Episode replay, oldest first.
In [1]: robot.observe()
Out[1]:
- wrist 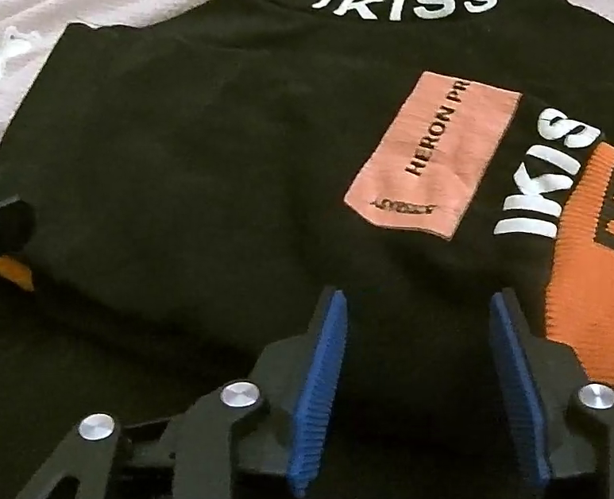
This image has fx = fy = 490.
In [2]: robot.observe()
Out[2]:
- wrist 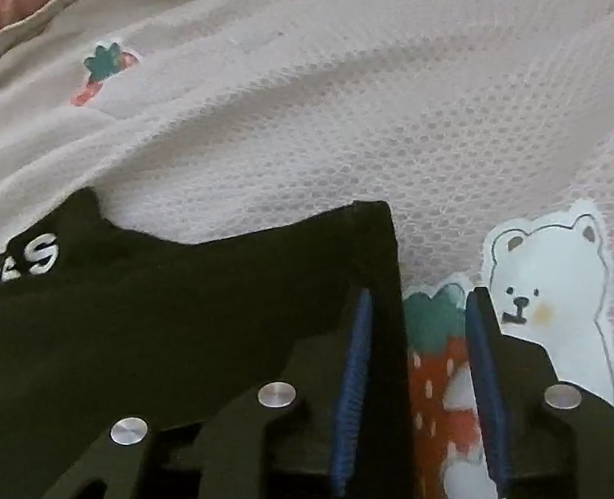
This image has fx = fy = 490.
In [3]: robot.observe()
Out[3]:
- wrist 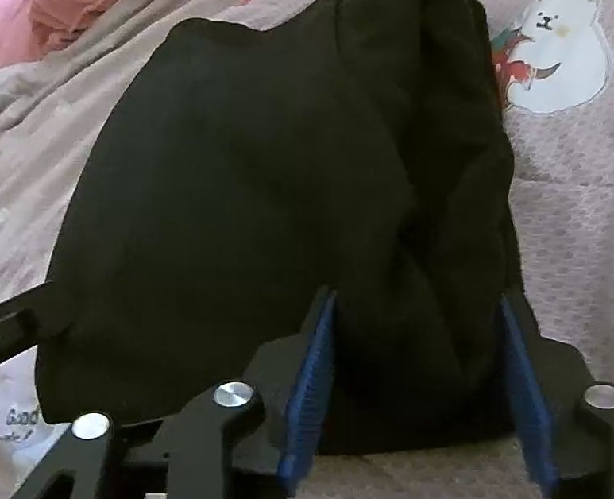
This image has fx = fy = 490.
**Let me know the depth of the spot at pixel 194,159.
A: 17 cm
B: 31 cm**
A

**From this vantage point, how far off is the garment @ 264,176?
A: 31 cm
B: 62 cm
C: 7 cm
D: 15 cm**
D

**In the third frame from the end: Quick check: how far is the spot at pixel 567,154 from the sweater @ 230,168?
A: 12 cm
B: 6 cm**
A

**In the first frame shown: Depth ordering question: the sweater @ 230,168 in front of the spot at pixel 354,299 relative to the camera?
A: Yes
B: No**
B

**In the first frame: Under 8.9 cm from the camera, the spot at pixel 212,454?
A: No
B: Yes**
B

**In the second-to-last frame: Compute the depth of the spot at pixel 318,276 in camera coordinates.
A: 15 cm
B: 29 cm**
A

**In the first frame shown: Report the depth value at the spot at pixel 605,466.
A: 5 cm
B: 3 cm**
A

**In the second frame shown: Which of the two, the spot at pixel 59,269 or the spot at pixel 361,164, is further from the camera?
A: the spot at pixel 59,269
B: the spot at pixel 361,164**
A

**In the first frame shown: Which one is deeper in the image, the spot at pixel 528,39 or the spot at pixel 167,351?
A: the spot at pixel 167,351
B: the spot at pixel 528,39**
B

